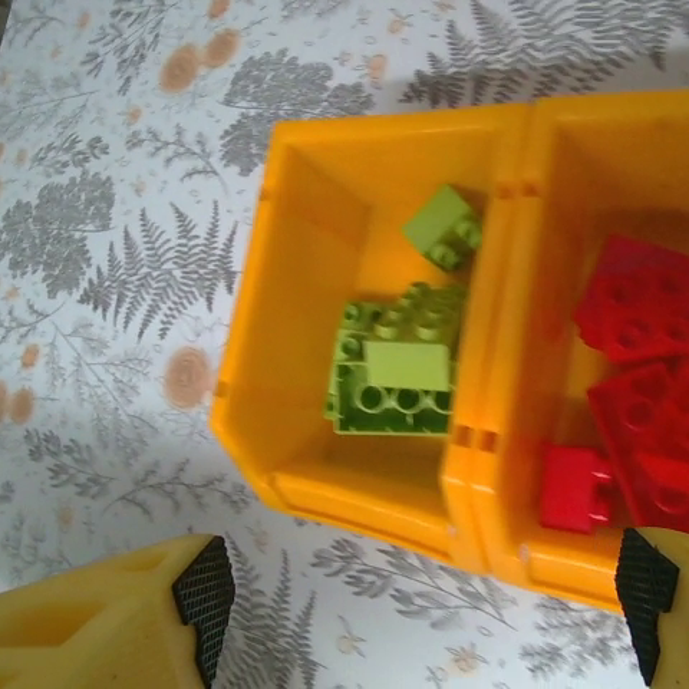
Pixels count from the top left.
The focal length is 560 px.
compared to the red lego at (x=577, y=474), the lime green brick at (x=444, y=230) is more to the left in this shot.
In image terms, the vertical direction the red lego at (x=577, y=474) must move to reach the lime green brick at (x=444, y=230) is up.
